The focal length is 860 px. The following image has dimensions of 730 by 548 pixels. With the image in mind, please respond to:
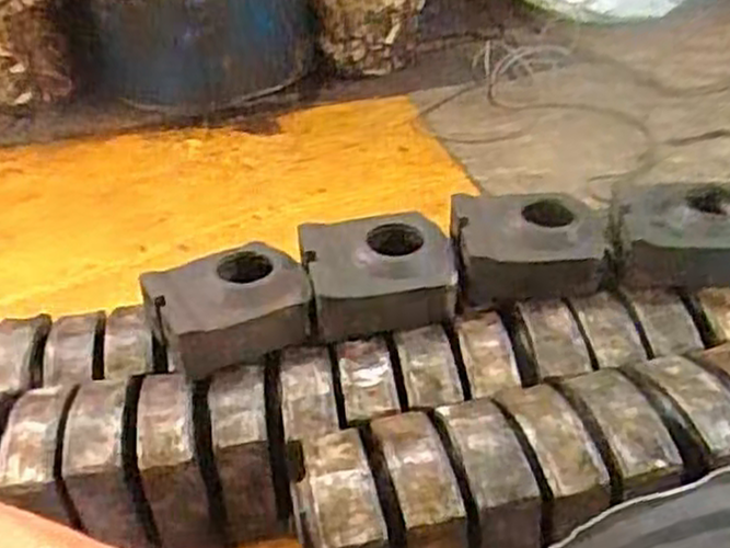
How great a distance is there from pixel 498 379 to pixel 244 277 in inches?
13.38

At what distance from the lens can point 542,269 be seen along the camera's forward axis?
3.591ft

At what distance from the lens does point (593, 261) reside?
43.16 inches

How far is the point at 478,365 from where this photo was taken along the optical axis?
101.9cm

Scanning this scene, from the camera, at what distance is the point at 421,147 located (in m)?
2.007

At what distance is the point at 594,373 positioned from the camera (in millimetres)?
986

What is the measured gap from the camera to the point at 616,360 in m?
1.022

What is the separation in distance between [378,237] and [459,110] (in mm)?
1051

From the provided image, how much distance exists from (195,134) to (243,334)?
1279mm

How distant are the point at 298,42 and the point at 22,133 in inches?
34.94

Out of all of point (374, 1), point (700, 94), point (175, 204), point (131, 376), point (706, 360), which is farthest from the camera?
point (374, 1)

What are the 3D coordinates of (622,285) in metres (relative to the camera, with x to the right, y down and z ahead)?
(0.332, 0.015, 1.101)

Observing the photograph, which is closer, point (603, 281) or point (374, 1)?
point (603, 281)

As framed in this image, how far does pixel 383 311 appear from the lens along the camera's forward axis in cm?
107.9

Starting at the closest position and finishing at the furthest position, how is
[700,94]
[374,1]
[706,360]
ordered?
[706,360] < [700,94] < [374,1]

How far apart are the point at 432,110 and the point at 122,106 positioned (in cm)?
94.1

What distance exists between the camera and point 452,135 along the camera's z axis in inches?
80.89

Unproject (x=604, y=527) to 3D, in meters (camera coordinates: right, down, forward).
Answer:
(0.140, 0.148, 0.499)

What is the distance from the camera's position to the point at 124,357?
1.136m

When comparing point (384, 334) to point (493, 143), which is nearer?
point (384, 334)

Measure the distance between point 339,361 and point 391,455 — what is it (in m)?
0.174

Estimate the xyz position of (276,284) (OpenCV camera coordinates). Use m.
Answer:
(-0.110, 0.013, 1.068)

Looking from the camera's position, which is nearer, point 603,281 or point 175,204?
point 603,281
